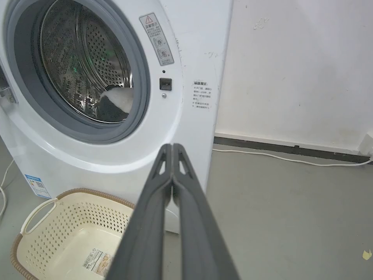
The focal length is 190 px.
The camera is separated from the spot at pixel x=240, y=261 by 54.9 cm.
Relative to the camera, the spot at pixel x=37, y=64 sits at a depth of 43.8 cm.
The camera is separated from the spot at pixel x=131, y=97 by 60.4 cm.
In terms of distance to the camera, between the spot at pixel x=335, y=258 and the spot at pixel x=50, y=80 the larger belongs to the spot at pixel x=335, y=258.
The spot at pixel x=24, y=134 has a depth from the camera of 47.2 cm.
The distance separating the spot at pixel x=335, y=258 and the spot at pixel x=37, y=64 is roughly 98.2 cm.
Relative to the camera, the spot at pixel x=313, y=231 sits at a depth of 64.3 cm.
